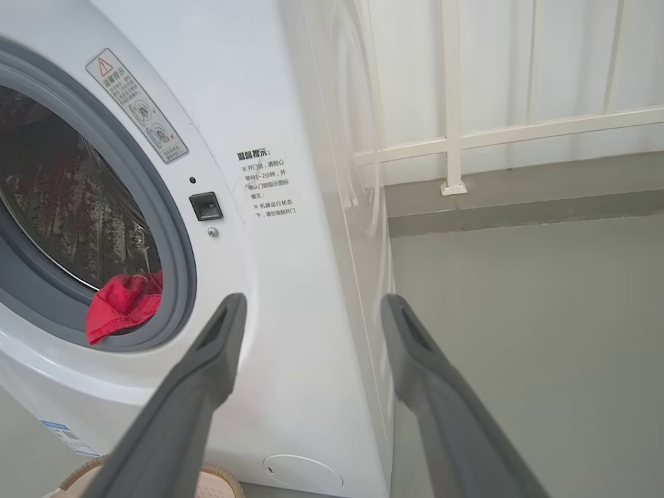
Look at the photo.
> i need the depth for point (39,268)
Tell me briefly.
It's 399 millimeters away.
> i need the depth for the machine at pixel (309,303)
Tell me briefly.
It's 257 millimeters away.
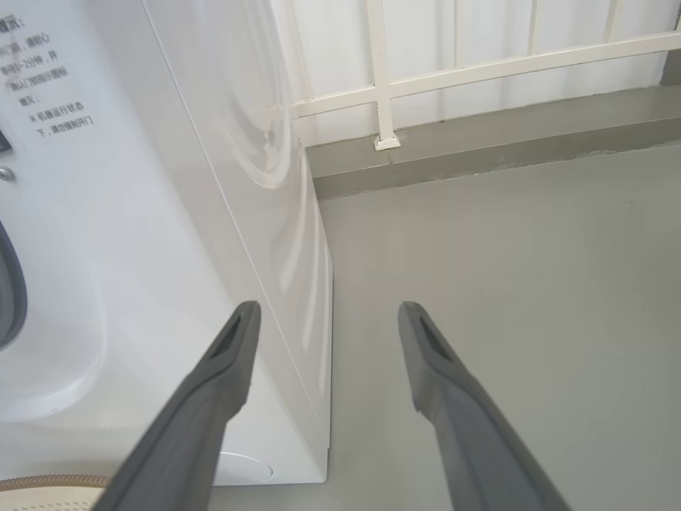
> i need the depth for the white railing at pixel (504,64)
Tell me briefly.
It's 845 millimeters away.
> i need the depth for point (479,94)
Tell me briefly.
It's 971 millimeters away.
